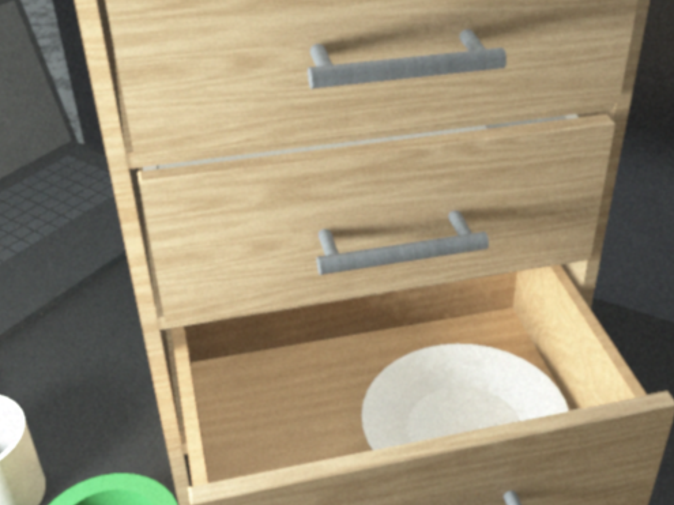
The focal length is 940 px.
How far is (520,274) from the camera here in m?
0.75

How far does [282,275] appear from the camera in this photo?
0.59m

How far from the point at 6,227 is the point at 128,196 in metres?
0.60

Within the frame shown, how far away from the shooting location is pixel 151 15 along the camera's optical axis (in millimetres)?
475

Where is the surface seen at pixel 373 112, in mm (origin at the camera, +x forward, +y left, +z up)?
(532, -21, 79)

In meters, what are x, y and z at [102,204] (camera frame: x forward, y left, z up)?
(1.126, 0.271, 0.055)

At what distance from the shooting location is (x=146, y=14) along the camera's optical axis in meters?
0.47

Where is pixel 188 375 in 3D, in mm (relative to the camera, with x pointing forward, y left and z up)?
(603, 93, -78)

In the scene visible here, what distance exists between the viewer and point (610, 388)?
609 millimetres

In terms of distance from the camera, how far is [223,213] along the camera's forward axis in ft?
1.81

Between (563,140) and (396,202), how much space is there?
0.11m

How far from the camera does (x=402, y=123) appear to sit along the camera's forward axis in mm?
541

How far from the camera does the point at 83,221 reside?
3.608 feet

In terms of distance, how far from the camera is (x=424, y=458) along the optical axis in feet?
1.70
